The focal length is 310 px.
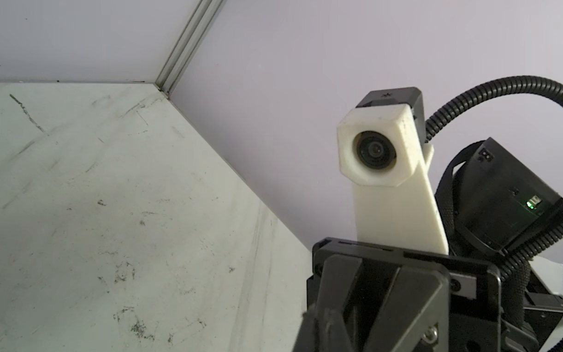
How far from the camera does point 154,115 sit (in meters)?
0.659

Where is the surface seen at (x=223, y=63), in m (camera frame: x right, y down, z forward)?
(-0.126, -0.240, 0.718)

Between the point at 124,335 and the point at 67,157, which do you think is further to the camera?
the point at 67,157

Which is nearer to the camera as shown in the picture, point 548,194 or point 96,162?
point 548,194

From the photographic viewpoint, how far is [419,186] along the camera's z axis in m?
0.148

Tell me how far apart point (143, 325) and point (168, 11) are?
0.531 meters

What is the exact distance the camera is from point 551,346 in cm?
20.6

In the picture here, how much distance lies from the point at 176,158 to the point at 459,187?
0.521 meters

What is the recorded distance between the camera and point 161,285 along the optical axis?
1.422 feet

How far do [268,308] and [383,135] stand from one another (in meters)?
0.435

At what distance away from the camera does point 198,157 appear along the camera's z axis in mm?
655

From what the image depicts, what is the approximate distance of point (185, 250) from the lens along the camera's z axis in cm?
49.1

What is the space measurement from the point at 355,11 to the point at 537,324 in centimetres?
55.5

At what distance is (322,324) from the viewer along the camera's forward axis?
90mm

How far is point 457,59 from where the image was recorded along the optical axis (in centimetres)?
53.5

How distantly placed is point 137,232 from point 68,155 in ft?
0.465

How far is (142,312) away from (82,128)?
29.1cm

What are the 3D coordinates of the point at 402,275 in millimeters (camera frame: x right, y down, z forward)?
(56, 43, 141)

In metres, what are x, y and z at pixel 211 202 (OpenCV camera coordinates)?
(-0.122, 0.043, 0.593)

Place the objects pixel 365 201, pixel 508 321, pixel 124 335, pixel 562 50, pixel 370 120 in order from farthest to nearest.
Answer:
pixel 562 50 > pixel 124 335 > pixel 508 321 > pixel 365 201 > pixel 370 120

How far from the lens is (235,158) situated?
0.767 meters

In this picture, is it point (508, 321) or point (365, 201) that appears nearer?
point (365, 201)

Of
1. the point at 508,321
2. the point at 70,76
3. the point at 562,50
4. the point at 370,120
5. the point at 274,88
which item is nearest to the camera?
the point at 370,120
